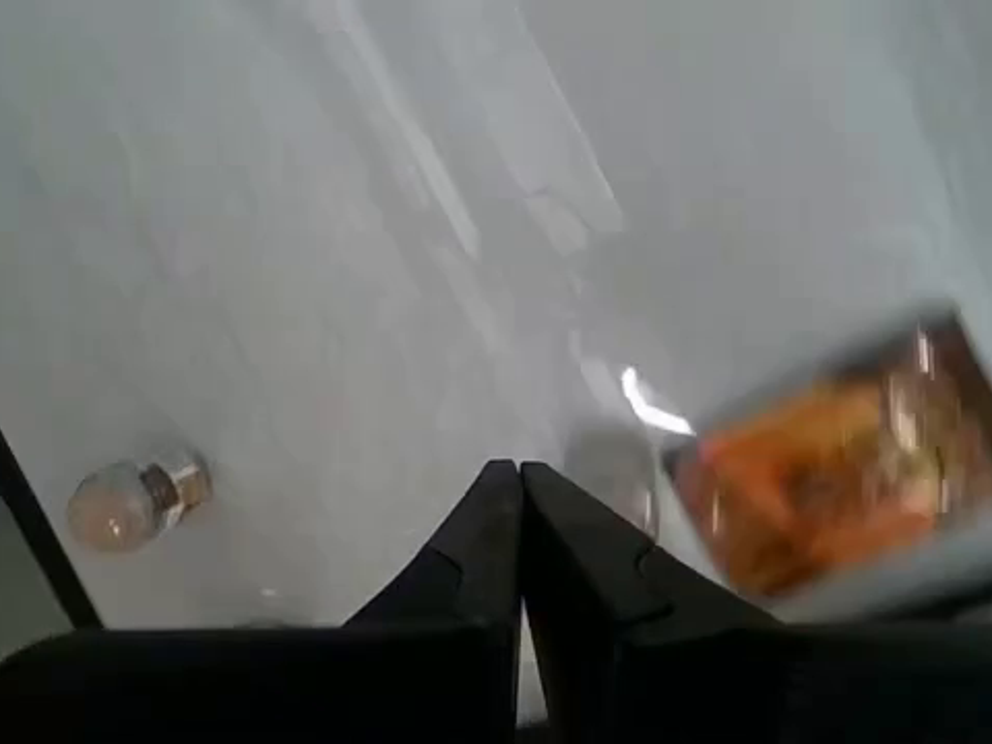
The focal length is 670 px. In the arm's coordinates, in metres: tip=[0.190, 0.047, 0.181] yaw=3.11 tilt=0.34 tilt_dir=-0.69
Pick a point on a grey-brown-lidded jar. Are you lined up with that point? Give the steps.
Grey-brown-lidded jar: pixel (129, 497)
Where the gripper would land: (603, 353)
Offset right in the image ~ -0.203 m
Offset up in the image ~ -0.066 m
Image right, in the arm's axes = (cos(yaw), sin(yaw)) = (cos(3.11), sin(3.11)) = (-1.000, 0.032)
Image up, in the arm's axes = (-sin(yaw), cos(yaw)) = (-0.032, -1.000)
Move = offset right * image right + offset up * image up = -0.203 * (-1.000, 0.032) + (-0.066) * (-0.032, -1.000) = (0.205, 0.060) m
Target = tip + move = (0.190, 0.047) + (0.205, 0.060) = (0.395, 0.107) m
Length of the move = sqrt(0.205**2 + 0.060**2) = 0.214 m
Lined up (within 0.02 m)? 0.214 >= 0.02, so no
